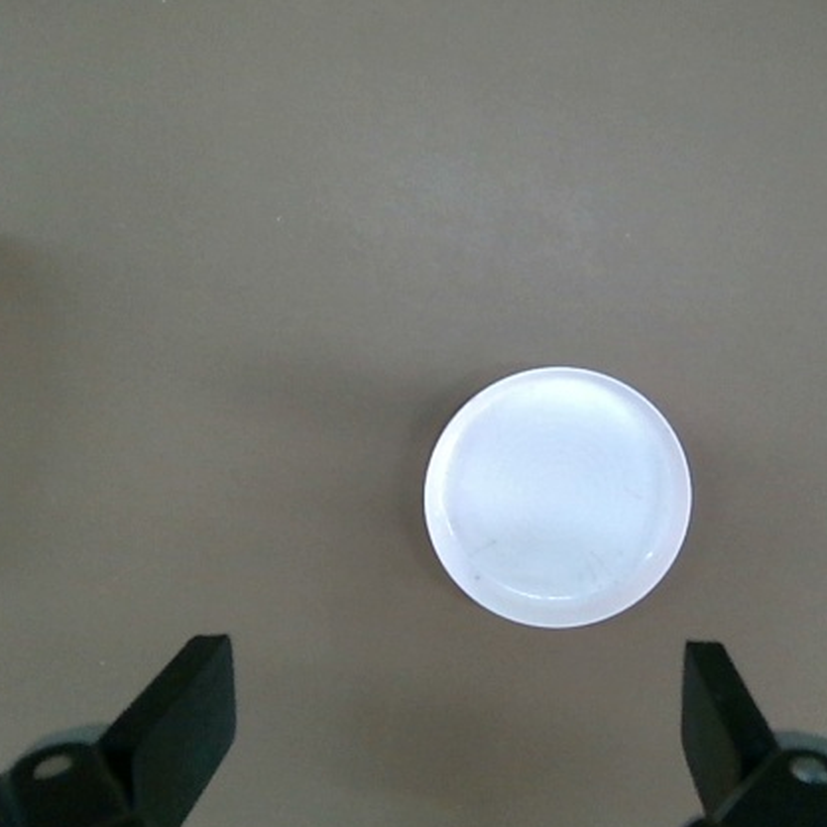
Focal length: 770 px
### quick check: the plate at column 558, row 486 left or right of the tool tip
right

### how much further does the gripper need to advance to be level with the plate
Report lengths in centimeters.
37.4 centimeters

